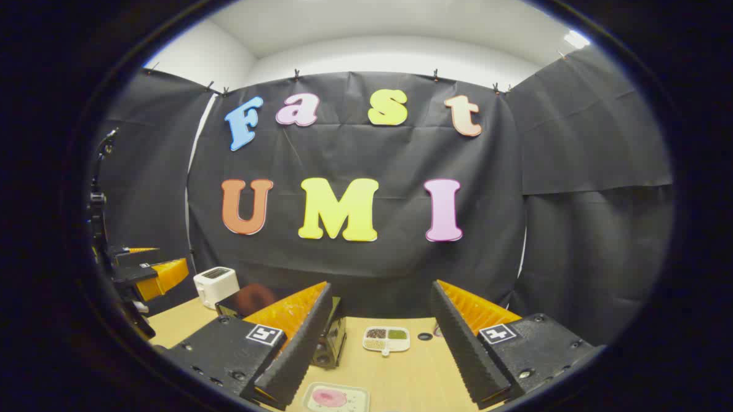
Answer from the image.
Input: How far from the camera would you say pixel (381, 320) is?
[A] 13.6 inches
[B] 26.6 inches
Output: [B] 26.6 inches
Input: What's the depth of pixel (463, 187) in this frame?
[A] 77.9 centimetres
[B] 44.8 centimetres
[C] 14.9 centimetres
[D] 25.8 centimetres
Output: [A] 77.9 centimetres
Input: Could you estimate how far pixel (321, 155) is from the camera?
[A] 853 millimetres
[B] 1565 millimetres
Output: [A] 853 millimetres
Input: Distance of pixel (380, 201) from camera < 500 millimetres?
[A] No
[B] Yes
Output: [A] No
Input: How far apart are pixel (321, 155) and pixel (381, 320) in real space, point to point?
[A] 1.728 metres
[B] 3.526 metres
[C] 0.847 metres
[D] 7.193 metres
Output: [C] 0.847 metres
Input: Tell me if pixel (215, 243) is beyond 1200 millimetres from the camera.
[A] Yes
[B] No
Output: [B] No
